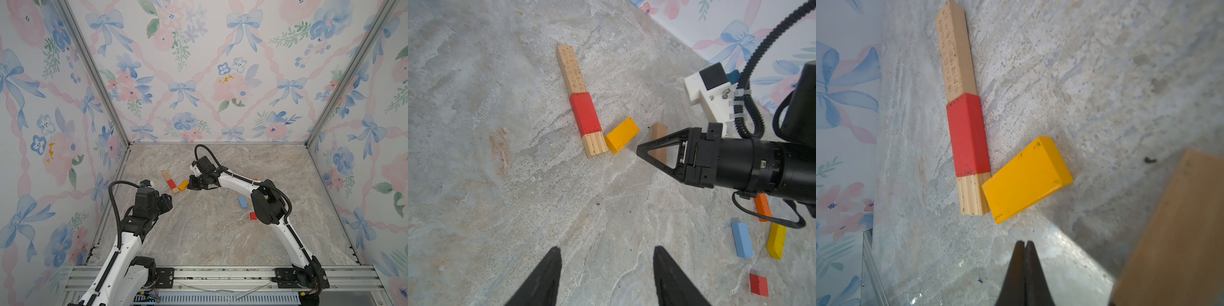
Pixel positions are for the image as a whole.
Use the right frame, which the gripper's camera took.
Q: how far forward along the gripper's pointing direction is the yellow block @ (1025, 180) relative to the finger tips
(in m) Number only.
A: 0.021
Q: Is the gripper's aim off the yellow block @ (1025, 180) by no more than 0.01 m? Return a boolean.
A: false
